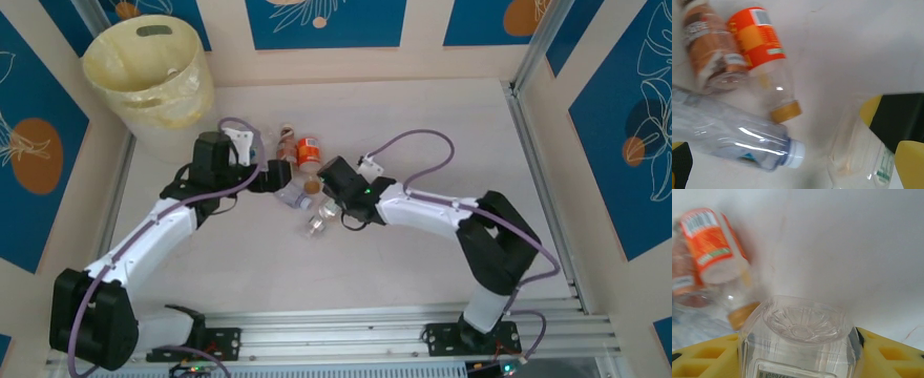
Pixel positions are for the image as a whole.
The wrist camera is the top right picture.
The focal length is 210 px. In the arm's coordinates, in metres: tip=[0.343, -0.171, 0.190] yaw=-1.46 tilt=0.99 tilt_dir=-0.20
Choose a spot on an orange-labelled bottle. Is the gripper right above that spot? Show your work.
Orange-labelled bottle: at (758, 50)
Going straight down, the gripper lands at: (729, 170)
Offset right in the picture ≈ 0.009 m
Offset up in the picture ≈ 0.130 m
Picture right, in the arm's axes = (cos(yaw), sin(yaw)) = (cos(-1.46), sin(-1.46)) = (0.111, -0.994)
Picture up, in the arm's axes = (-sin(yaw), cos(yaw)) = (0.994, 0.111)
Move = offset right · picture right + offset up · picture up = 0.009 · (0.111, -0.994) + 0.130 · (0.994, 0.111) = (0.130, 0.005) m
New position = tip + move = (0.343, -0.171) + (0.130, 0.005) = (0.473, -0.166) m
Length of the move = √(0.130² + 0.005²) = 0.130 m
Lined up (within 0.02 m)? 0.130 ≥ 0.02, so no
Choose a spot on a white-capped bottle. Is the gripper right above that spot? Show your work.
White-capped bottle: at (710, 125)
Going straight down, the gripper lands at: (729, 170)
Offset right in the picture ≈ -0.030 m
Offset up in the picture ≈ 0.037 m
Picture right, in the arm's axes = (cos(yaw), sin(yaw)) = (cos(-1.46), sin(-1.46)) = (0.111, -0.994)
Picture up, in the arm's axes = (-sin(yaw), cos(yaw)) = (0.994, 0.111)
Move = offset right · picture right + offset up · picture up = -0.030 · (0.111, -0.994) + 0.037 · (0.994, 0.111) = (0.033, 0.034) m
New position = tip + move = (0.343, -0.171) + (0.033, 0.034) = (0.376, -0.137) m
Length of the move = √(0.033² + 0.034²) = 0.047 m
Lined up (within 0.02 m)? 0.047 ≥ 0.02, so no
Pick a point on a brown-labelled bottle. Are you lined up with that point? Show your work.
Brown-labelled bottle: at (707, 47)
Going straight down, the gripper lands at: (729, 170)
Offset right in the picture ≈ -0.047 m
Offset up in the picture ≈ 0.118 m
Picture right, in the arm's axes = (cos(yaw), sin(yaw)) = (cos(-1.46), sin(-1.46)) = (0.111, -0.994)
Picture up, in the arm's axes = (-sin(yaw), cos(yaw)) = (0.994, 0.111)
Move = offset right · picture right + offset up · picture up = -0.047 · (0.111, -0.994) + 0.118 · (0.994, 0.111) = (0.112, 0.060) m
New position = tip + move = (0.343, -0.171) + (0.112, 0.060) = (0.455, -0.111) m
Length of the move = √(0.112² + 0.060²) = 0.127 m
Lined up (within 0.02 m)? 0.127 ≥ 0.02, so no
